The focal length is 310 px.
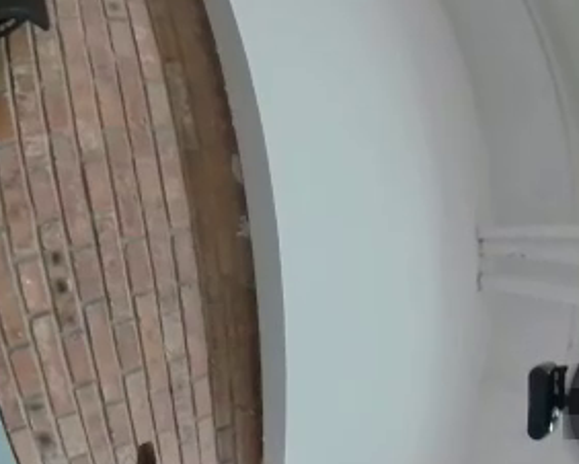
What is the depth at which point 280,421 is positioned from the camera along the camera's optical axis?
2.454ft

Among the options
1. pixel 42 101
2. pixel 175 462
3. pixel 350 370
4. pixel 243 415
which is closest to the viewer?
pixel 42 101

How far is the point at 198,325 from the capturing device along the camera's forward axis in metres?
0.722

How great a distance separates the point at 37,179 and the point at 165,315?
1.360ft

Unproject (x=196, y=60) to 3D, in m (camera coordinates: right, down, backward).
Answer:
(-0.202, -0.458, -0.809)

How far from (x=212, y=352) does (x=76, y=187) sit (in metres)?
0.515

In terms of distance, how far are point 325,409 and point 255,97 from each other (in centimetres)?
80.7

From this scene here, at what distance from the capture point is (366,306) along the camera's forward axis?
3.091 feet

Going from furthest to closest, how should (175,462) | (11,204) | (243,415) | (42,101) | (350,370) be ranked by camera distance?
(350,370) → (243,415) → (175,462) → (42,101) → (11,204)

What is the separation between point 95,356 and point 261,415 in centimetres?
54.7

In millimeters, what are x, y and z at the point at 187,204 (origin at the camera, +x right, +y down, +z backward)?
(-231, -73, -737)

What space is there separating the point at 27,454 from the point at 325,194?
957 mm

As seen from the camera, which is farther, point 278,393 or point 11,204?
point 278,393

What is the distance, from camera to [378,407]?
1005 millimetres

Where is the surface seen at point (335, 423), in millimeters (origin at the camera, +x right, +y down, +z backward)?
(177, 539, -855)

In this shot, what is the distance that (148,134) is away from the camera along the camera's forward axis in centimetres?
69.3

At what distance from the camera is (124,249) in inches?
24.21

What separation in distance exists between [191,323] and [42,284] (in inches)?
14.50

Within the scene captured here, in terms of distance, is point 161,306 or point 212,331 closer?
point 161,306

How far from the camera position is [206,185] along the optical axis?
778mm

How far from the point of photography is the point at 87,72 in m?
0.611

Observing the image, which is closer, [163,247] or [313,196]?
[163,247]

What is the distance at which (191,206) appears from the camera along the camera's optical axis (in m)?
0.745
